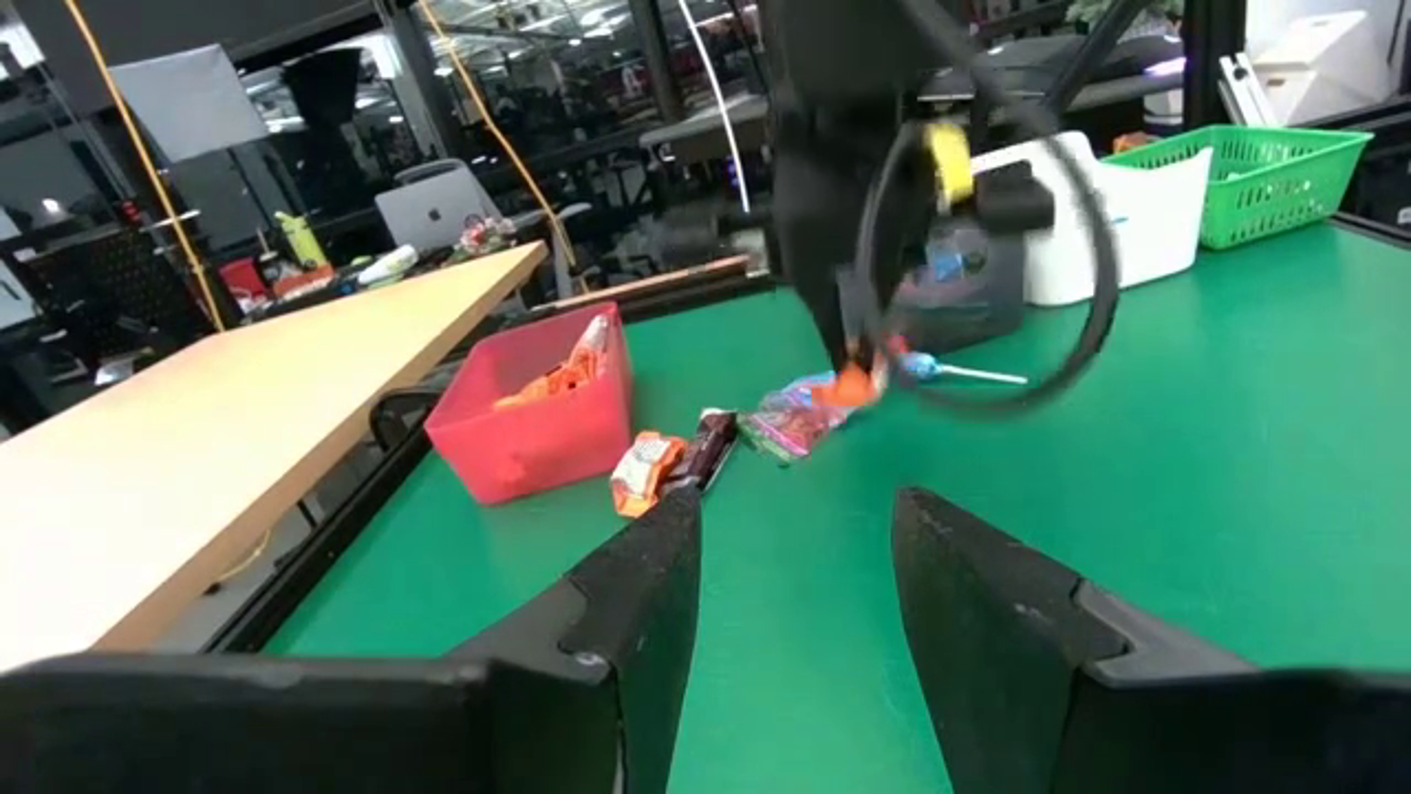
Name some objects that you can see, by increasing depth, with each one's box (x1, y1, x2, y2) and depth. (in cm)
1. orange snack packet: [611, 430, 686, 518], 42.0 cm
2. clear plastic candy bag: [741, 373, 855, 463], 45.4 cm
3. red plastic bin: [426, 302, 633, 505], 46.2 cm
4. white plastic bin: [974, 132, 1213, 307], 48.9 cm
5. green plastic basket: [1107, 126, 1374, 249], 49.4 cm
6. silver laptop: [375, 168, 500, 251], 228.2 cm

